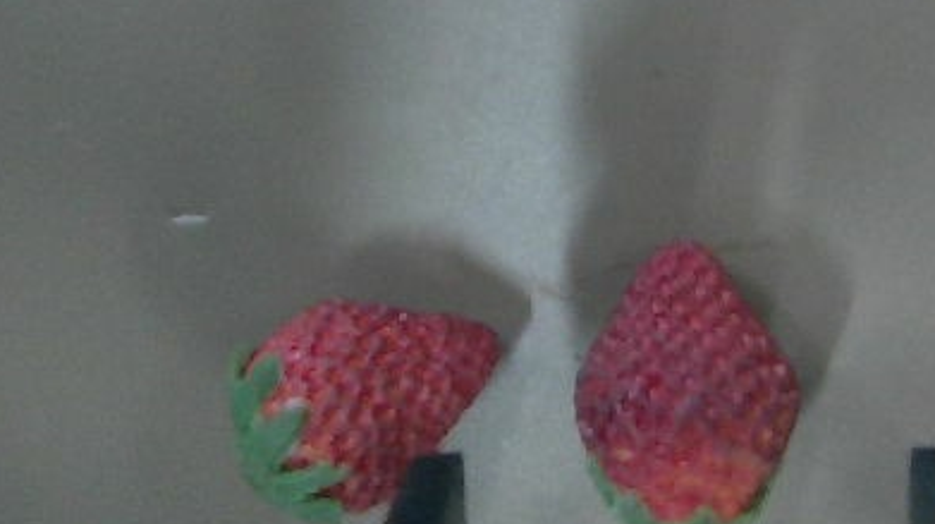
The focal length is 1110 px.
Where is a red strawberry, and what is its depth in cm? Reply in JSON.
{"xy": [685, 384], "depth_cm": 14.7}
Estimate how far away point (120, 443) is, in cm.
19.4
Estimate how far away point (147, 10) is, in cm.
16.5
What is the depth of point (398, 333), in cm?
16.2
